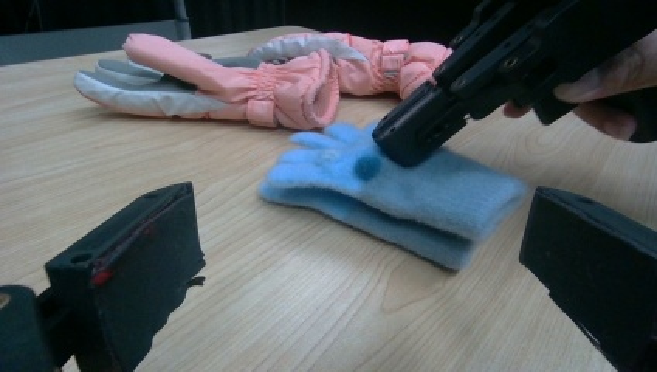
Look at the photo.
<question>Estimate the distance between the camera and the blue gloves near column 402, row 197. Answer in inches.</question>
<answer>6.6</answer>
<question>Estimate the camera's range to pixel column 422, row 293. Answer in inches.</question>
<answer>6.1</answer>
<question>Give me the depth of pixel column 586, row 354. Answer in inches.</question>
<answer>5.3</answer>
<question>Depth reading at pixel column 68, row 158, in inches?</question>
<answer>8.9</answer>
<question>depth of pixel column 233, row 118
Answer in inches.</question>
<answer>10.8</answer>
